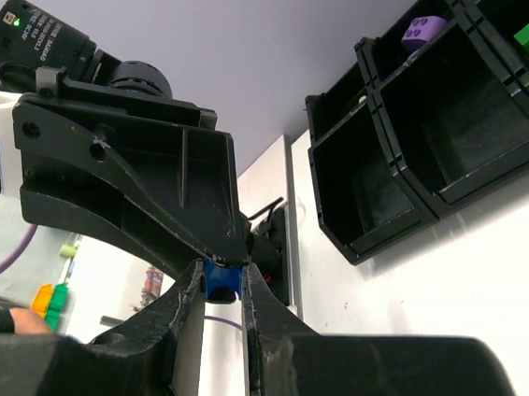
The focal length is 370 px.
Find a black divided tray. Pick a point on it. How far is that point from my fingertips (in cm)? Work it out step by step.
Where the fingertips would meet: at (223, 267), depth: about 14.9 cm
Black divided tray: at (430, 133), depth: about 45.7 cm
Forward = object depth - fingertip depth = 45.7 - 14.9 = 30.8 cm
Right of the fingertips: about 24.8 cm
Down from the fingertips: about -13.0 cm
Distance = sqrt(forward^2 + right^2 + down^2) = sqrt(30.8^2 + 24.8^2 + (-13.0)^2) = 41.6 cm
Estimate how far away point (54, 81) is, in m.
0.17
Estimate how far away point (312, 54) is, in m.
0.66
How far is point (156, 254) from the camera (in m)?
0.17
